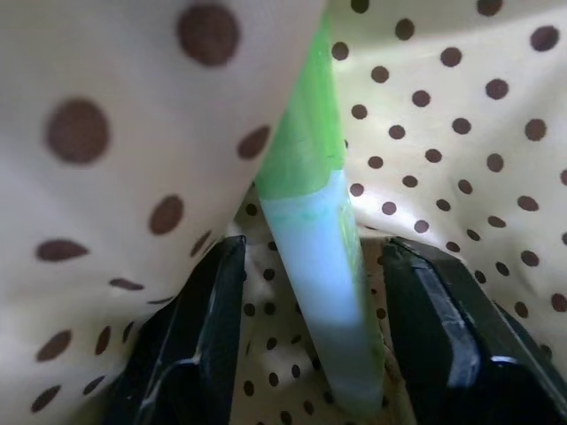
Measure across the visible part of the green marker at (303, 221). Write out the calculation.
True size ≈ 2.1 cm
Edge pixels: (270, 227), (354, 214)
Size in pixels = √((354 - 270)² + (227 - 214)²) = 85 px
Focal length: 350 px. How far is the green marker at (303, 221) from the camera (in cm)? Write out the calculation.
Depth = focal length × true size / size in pixels = 350 × 2.1 / 85 = 8.6 cm
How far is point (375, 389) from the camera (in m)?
0.101
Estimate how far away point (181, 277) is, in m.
0.065
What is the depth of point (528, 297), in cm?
8.6
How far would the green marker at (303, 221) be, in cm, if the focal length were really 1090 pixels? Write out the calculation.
Depth = focal length × true size / size in pixels = 1090 × 2.1 / 85 = 26.9 cm
